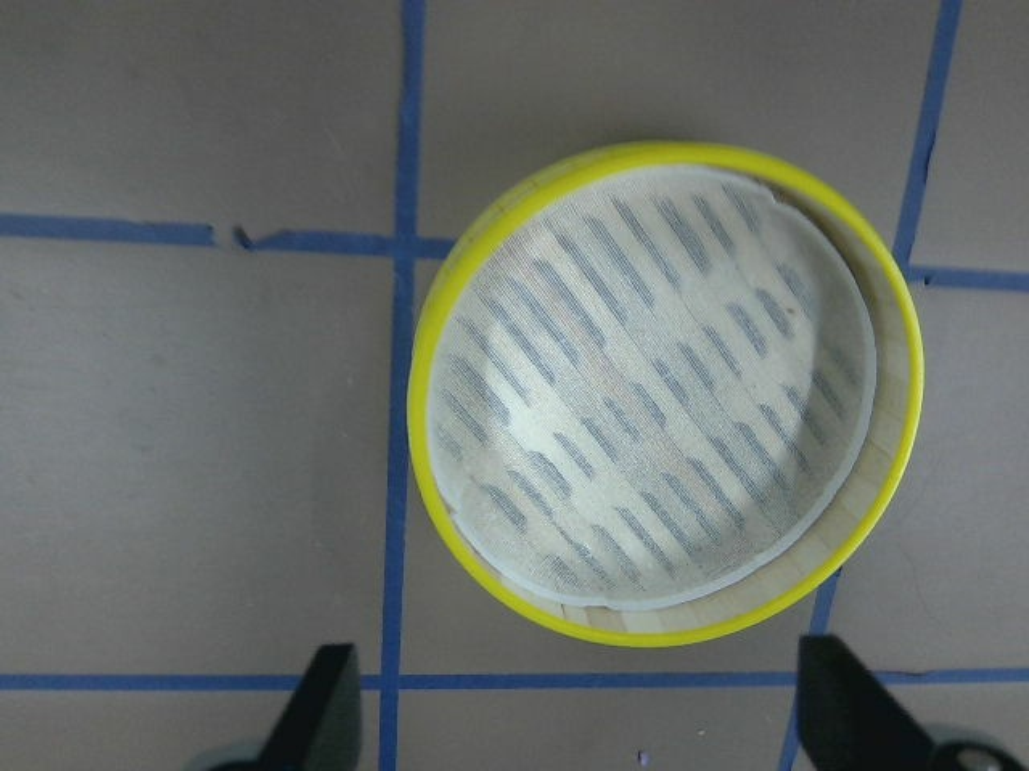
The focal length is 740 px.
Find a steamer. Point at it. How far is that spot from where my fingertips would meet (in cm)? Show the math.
Where the fingertips would meet: at (574, 659), depth ≈ 16.0 cm
Steamer: at (423, 402), depth ≈ 29.8 cm
Ahead = object depth - fingertip depth = 29.8 - 16.0 = 13.8 cm
Right of the fingertips ≈ -5.1 cm
Down from the fingertips ≈ -5.1 cm
Distance = √(ahead² + right² + down²) = √(13.8² + (-5.1)² + (-5.1)²) = 15.6 cm
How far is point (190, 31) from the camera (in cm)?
30.7
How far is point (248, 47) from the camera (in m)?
0.311
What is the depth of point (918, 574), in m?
0.423
